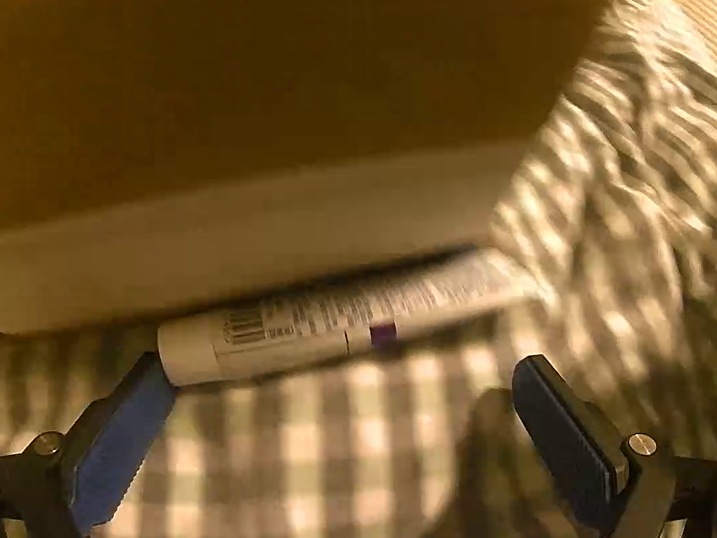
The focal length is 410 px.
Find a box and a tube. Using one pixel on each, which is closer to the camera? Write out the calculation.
Box: pixel (197, 104), depth ≈ 5.2 cm
Tube: pixel (333, 328), depth ≈ 10.7 cm
Compare the depths: 5.2 < 10.7
Closer: box
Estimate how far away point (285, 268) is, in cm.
10.1
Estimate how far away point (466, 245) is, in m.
0.12
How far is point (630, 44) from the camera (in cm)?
22.6
